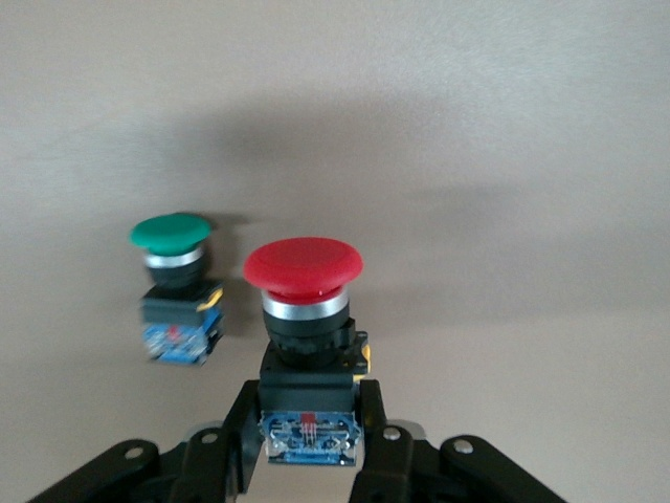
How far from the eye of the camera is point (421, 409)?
0.258 meters

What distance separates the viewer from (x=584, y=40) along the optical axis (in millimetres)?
180

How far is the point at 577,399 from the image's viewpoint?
0.243 metres

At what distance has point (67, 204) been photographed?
0.771 ft

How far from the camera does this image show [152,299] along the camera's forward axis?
0.217 meters

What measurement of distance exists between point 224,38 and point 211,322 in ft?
0.493

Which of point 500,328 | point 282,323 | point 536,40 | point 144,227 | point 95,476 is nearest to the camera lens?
point 95,476

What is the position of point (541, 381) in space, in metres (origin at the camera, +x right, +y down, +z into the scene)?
(0.123, 0.077, 0.242)

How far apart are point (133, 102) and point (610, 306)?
0.280 metres

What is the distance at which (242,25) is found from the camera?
7.59 inches

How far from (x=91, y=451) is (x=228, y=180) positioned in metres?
0.241

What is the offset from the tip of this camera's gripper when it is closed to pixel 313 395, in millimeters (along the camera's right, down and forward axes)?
(2, -10, -23)

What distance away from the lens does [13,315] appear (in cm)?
26.7

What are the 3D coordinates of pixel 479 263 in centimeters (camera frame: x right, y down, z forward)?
(7.8, 0.6, 22.1)

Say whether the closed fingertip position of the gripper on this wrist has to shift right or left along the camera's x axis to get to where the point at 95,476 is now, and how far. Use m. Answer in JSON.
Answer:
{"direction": "left", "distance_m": 0.048}

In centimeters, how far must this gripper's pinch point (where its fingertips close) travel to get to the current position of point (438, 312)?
10.1

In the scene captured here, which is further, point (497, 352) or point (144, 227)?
point (497, 352)

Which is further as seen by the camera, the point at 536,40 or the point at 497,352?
the point at 497,352

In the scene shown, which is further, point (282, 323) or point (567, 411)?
point (567, 411)

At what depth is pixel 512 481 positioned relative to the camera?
9.4 cm

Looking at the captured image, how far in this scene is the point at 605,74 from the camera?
0.602ft

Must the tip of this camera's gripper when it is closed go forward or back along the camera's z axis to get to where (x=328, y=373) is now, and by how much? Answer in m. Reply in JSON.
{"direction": "back", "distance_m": 0.024}

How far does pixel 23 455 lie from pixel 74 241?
19.5cm

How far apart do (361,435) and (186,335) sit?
0.121m

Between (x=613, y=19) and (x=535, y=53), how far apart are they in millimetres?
33

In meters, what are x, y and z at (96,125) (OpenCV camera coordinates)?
(-0.130, -0.069, 0.217)

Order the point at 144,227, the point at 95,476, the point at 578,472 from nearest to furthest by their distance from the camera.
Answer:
the point at 95,476 < the point at 144,227 < the point at 578,472
